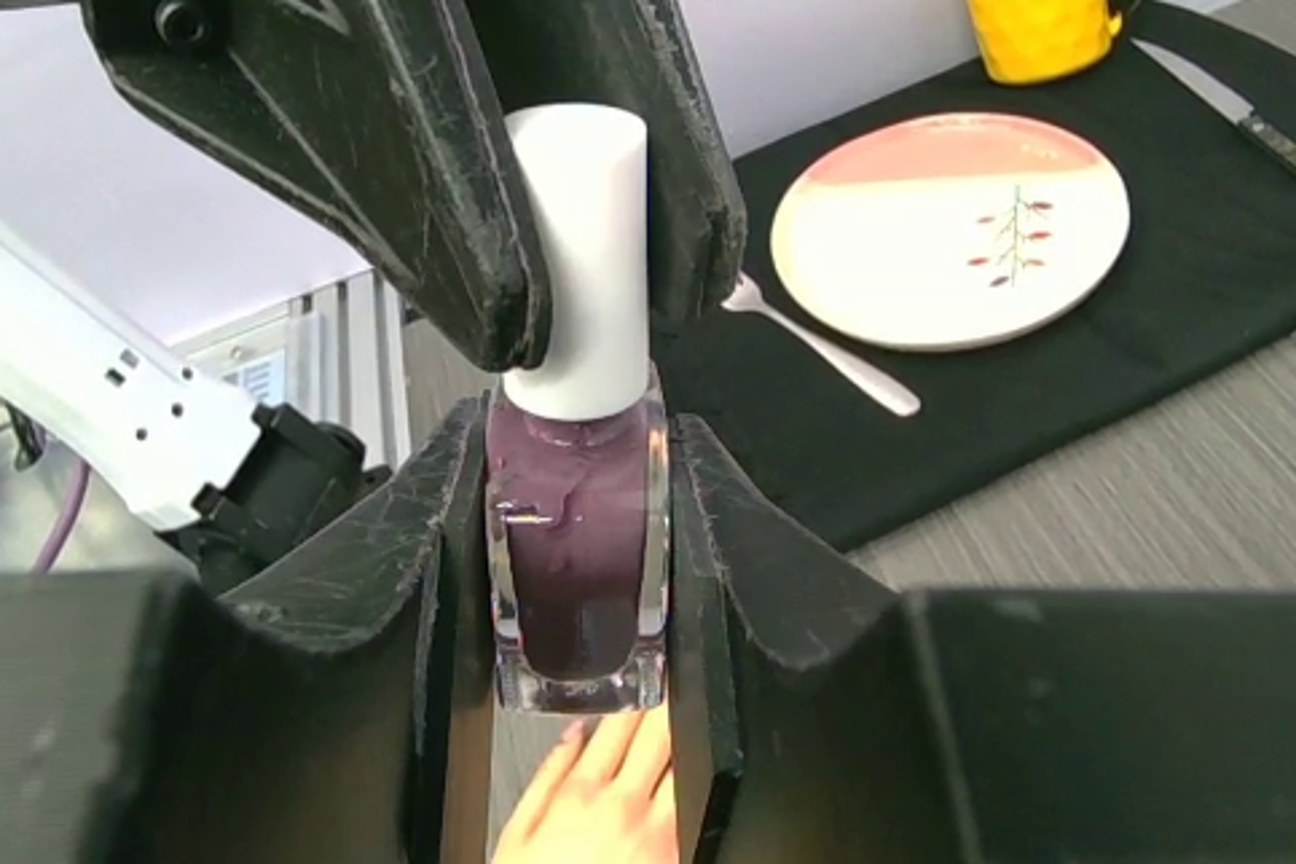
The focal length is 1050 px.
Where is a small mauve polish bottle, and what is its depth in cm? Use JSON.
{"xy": [578, 433], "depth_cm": 11.2}
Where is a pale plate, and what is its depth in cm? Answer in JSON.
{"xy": [945, 232], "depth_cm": 63.8}
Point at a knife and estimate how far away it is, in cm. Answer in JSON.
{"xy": [1190, 76], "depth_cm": 66.8}
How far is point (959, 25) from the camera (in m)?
0.78
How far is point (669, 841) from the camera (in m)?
0.42
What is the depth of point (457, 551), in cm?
9.5
